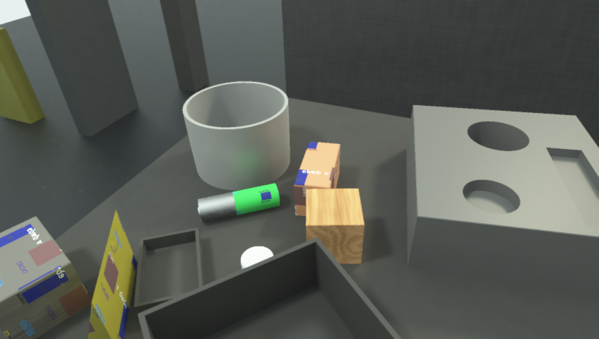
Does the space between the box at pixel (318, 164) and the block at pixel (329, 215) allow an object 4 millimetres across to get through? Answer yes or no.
yes
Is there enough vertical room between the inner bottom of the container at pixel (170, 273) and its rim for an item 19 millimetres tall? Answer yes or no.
no
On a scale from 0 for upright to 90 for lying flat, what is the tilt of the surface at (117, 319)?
approximately 0 degrees
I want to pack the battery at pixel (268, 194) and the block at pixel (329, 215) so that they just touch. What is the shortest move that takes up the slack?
approximately 32 millimetres
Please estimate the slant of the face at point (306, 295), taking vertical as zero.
approximately 90 degrees
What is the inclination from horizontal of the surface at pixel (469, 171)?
approximately 0 degrees
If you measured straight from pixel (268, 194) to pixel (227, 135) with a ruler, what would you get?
approximately 63 millimetres
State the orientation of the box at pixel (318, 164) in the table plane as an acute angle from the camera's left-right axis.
approximately 78 degrees
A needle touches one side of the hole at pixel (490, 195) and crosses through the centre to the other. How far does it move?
approximately 39 millimetres
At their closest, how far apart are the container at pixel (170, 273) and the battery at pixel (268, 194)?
approximately 15 millimetres
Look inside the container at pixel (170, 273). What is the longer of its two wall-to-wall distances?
approximately 61 millimetres
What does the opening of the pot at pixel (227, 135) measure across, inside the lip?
approximately 95 millimetres
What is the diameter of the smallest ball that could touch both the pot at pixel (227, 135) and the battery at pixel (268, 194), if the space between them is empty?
approximately 18 millimetres
